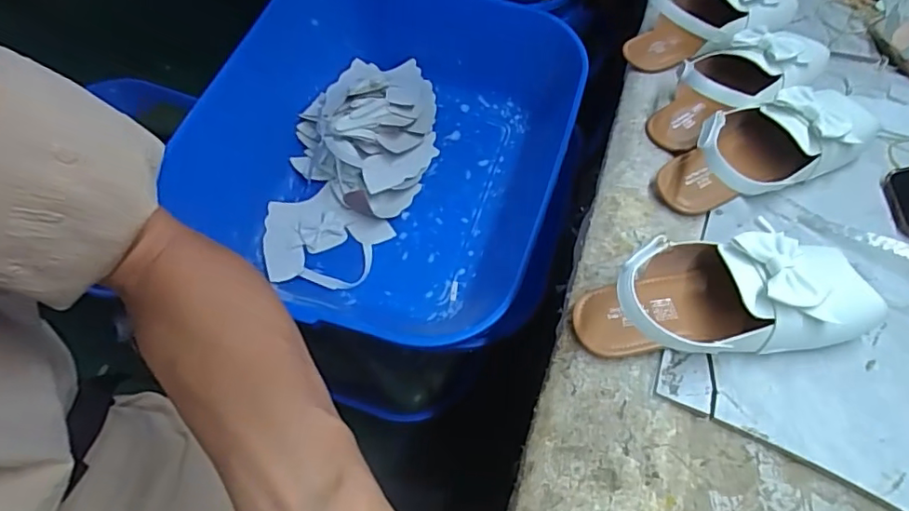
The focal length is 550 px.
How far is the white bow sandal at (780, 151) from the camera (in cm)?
48.7
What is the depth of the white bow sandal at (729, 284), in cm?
38.3
